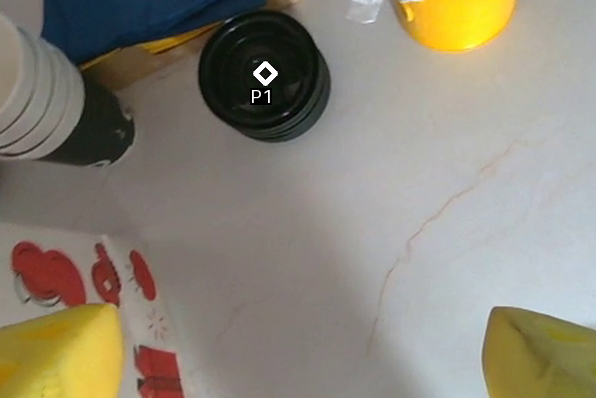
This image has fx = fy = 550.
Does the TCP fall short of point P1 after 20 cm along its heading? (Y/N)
Y.

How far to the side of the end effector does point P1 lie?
Left by 2.8 cm.

